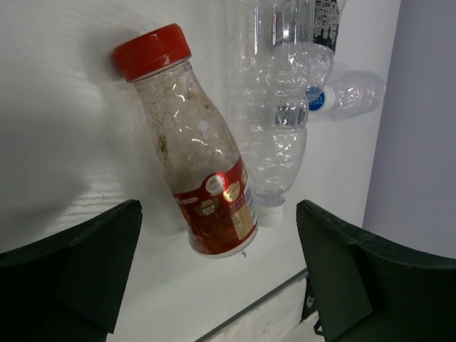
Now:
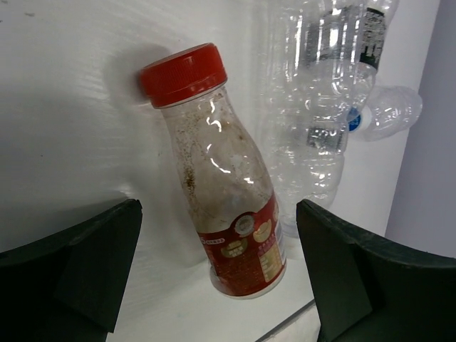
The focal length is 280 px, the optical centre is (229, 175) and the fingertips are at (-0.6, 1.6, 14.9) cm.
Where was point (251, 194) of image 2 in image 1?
[218, 157]
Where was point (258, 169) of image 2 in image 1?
[224, 135]
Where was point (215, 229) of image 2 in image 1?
[188, 189]
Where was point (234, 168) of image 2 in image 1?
[201, 133]
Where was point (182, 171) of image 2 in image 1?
[155, 138]
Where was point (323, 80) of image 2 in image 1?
[280, 58]
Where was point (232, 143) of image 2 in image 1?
[199, 111]
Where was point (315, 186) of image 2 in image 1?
[280, 156]
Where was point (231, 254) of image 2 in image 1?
[205, 212]
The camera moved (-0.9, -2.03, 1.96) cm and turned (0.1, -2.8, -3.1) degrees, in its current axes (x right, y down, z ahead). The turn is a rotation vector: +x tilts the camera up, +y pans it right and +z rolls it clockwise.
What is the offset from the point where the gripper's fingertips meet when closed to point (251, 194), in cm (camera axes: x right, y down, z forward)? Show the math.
Same point in image 1: (218, 157)
Lens distortion: small
Without the rotation = (218, 157) rotated by (-0.1, 2.8, 3.1) degrees = (233, 157)
Disparity in y = 157 - 194 = -37 px
Pixels from centre = 157 - 175 = -18 px
Depth = (focal length * move down - pixels from centre * move ahead) / disparity = (280 * (-2.03) - (-18) * 1.96) / (-37) = (-568.4 - (-35.28)) / (-37) = -533.12 / (-37) = 14.4 cm
Right of the camera = (x - centre x) * depth / focal length = (251 - 229) * 14.4 / 280 = 1.1 cm
Down from the camera = (y - centre y) * depth / focal length = (194 - 175) * 14.4 / 280 = 1.0 cm
From the fingertips = (right, down, depth) - fingertips = (1.1, 1.0, 14.4) - (-0.6, 1.6, 14.9) = (1.7, -0.6, -0.5) cm
Between the fingers? yes
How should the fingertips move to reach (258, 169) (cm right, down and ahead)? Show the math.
Same point in image 1: (224, 135)
Lens distortion: small
Without the rotation = (224, 135) rotated by (-0.1, 2.8, 3.1) degrees = (240, 136)
Disparity in y = 136 - 169 = -33 px
Pixels from centre = 136 - 175 = -39 px
Depth = (focal length * move down - pixels from centre * move ahead) / disparity = (280 * (-2.03) - (-39) * 1.96) / (-33) = (-568.4 - (-76.44)) / (-33) = -491.96 / (-33) = 14.9 cm
Right of the camera = (x - centre x) * depth / focal length = (258 - 229) * 14.9 / 280 = 1.5 cm
Down from the camera = (y - centre y) * depth / focal length = (169 - 175) * 14.9 / 280 = -0.3 cm
From the fingertips = (right, down, depth) - fingertips = (1.5, -0.3, 14.9) - (-0.6, 1.6, 14.9) = (2.1, -1.9, 0.0) cm
Between the fingers? maybe
